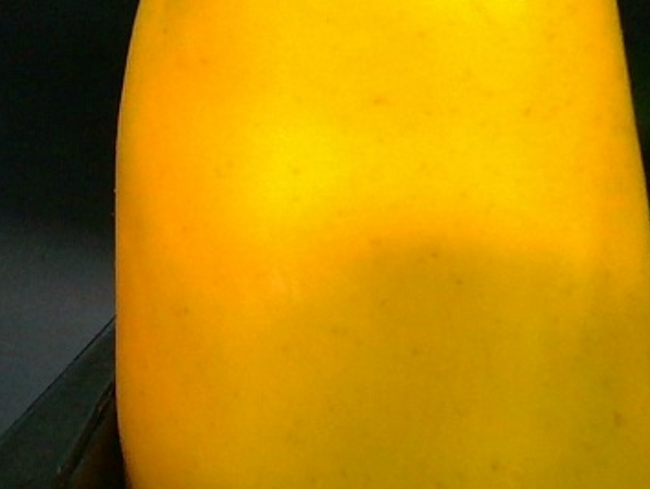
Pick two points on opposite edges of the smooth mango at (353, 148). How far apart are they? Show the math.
Actual size ≈ 5.0 cm
Endpoints: (118, 152), (638, 145)
Size in the image = √((638 − 118)² + (152 − 145)²) = 520 px
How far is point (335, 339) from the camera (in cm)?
6.1
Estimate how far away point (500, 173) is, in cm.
6.2
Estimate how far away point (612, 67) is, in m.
0.07
